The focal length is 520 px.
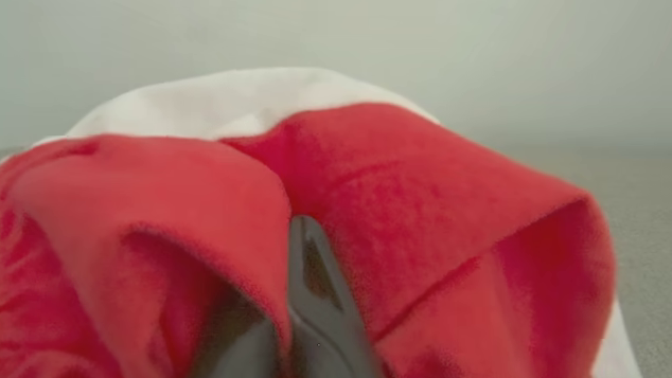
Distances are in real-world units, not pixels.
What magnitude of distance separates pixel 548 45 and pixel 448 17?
11.4 centimetres

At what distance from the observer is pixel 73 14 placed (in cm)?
34.7

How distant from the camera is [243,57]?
409 millimetres

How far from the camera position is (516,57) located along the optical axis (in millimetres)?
489

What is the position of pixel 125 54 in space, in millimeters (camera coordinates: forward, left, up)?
(378, 157, 101)

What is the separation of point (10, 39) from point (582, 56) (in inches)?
19.34

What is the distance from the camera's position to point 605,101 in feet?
1.86

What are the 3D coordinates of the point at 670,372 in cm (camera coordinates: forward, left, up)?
(23.4, -15.2, -8.3)

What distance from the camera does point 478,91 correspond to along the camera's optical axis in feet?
1.66

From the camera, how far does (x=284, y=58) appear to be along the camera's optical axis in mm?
421

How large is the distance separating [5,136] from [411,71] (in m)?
0.34

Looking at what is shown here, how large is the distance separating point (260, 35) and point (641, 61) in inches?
15.52

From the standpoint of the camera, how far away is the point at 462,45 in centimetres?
46.2

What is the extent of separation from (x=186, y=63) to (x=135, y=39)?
4.1 centimetres

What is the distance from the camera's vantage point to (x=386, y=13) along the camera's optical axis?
0.42 m

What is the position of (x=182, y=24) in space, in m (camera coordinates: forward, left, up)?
(0.376, 0.113, 0.120)

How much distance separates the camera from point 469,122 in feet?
1.73
